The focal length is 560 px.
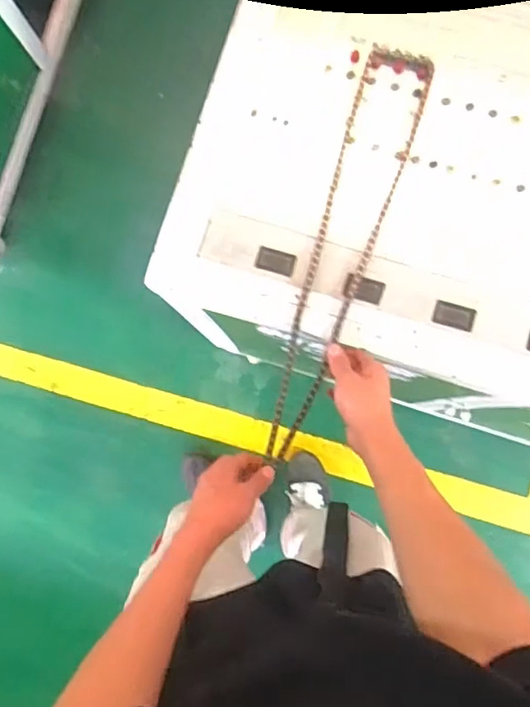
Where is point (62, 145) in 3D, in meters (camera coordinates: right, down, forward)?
(-0.625, -0.643, 1.734)

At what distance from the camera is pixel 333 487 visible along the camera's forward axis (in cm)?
147.7

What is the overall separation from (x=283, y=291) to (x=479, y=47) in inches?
16.29

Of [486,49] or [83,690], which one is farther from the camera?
[486,49]

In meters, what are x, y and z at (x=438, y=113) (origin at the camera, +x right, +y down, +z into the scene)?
(0.224, -0.310, 0.725)

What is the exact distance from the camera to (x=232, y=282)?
28.32 inches

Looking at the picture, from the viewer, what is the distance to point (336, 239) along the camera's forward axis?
2.334 feet

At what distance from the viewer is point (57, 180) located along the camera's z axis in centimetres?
175.4

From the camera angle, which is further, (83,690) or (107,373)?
(107,373)

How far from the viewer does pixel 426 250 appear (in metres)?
0.696

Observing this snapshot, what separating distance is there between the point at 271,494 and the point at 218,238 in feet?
3.128

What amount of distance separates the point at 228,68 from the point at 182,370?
1028 mm

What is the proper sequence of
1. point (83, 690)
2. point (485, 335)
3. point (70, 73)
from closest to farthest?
1. point (83, 690)
2. point (485, 335)
3. point (70, 73)

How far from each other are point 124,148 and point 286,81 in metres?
1.143

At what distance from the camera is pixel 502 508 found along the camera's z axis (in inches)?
62.94

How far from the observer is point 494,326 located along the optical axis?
687mm

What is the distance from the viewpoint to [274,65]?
743 millimetres

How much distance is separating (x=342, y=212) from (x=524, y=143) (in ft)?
0.819

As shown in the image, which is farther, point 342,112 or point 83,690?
point 342,112

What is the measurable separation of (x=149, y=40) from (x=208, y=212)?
118.5cm

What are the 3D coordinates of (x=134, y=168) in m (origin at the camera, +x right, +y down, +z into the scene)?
(-0.407, -0.579, 1.756)

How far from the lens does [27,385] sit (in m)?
1.691

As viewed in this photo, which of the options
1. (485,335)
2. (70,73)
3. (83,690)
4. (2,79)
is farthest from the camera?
(70,73)
